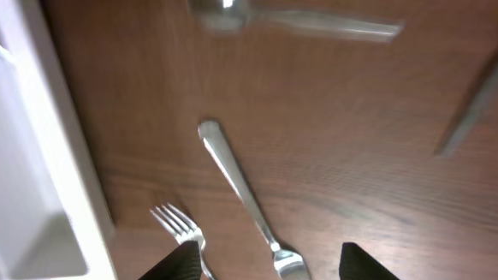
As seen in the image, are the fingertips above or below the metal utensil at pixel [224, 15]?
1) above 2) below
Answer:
2)
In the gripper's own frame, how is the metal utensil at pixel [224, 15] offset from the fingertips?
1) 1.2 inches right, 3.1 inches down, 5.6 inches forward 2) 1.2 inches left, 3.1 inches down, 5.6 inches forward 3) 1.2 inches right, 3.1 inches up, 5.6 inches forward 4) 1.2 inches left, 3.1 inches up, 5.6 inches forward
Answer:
4)
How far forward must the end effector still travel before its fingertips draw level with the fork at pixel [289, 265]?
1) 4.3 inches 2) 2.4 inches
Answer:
1)
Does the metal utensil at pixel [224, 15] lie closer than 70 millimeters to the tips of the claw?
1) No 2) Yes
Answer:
1)
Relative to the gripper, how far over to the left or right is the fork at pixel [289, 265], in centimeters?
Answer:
1.9 centimeters right
